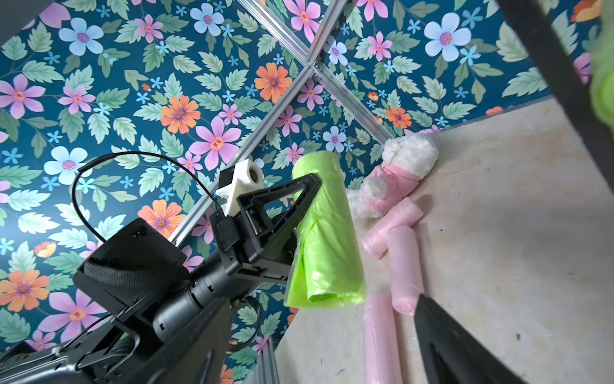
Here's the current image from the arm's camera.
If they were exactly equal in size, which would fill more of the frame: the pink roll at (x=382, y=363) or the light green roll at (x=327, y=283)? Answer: the light green roll
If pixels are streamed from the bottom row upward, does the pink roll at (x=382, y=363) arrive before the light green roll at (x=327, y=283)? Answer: yes
